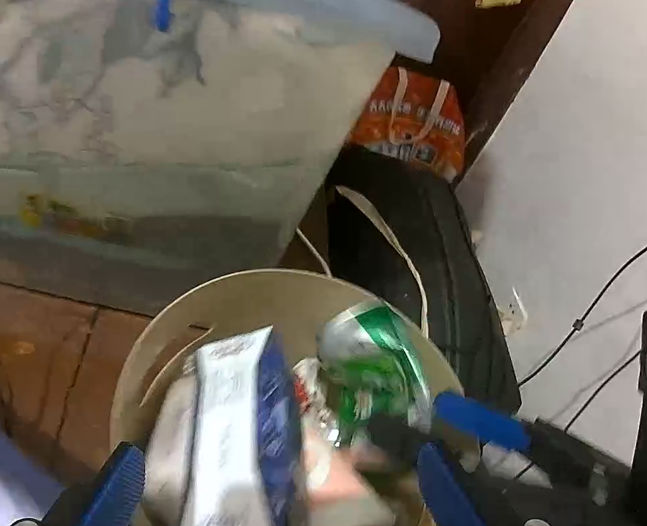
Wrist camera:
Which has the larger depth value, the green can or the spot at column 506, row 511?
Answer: The more distant is the green can.
